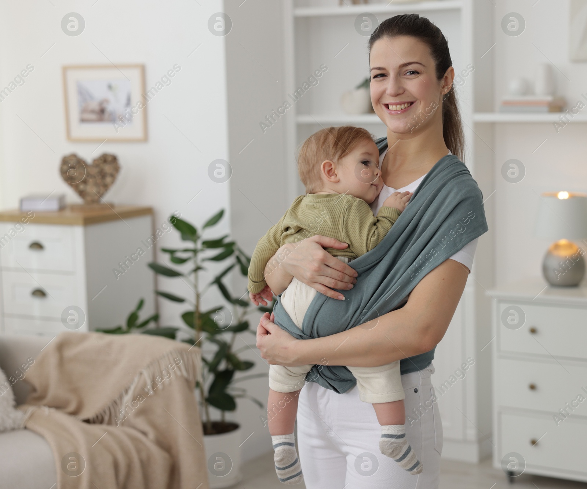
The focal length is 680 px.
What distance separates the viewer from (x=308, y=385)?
54.4 inches

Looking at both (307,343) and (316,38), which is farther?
(316,38)

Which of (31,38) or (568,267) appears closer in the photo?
(568,267)

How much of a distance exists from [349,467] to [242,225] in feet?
6.53

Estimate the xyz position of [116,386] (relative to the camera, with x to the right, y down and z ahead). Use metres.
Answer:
(-0.64, 0.51, 2.43)

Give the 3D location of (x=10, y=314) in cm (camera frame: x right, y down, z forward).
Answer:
(-135, 33, 323)

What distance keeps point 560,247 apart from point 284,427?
202cm

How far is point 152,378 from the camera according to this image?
2.39 metres

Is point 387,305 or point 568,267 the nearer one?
point 387,305

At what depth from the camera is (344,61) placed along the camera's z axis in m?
3.49

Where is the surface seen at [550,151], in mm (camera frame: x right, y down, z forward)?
(1202, -436, 3160)

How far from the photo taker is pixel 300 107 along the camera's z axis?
11.6 feet

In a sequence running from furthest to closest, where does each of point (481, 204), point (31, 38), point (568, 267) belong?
1. point (31, 38)
2. point (568, 267)
3. point (481, 204)

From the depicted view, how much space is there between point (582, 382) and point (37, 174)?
284cm

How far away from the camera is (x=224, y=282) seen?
321 cm

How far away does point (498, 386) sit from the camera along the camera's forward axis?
300cm

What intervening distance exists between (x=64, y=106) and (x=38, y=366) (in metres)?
1.50

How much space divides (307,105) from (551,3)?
1267 millimetres

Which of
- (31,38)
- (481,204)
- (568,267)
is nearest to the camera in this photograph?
(481,204)

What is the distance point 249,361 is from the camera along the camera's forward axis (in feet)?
10.3

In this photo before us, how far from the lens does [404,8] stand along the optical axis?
3.16 m

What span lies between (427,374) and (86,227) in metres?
2.07

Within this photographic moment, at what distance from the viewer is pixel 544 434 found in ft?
9.51
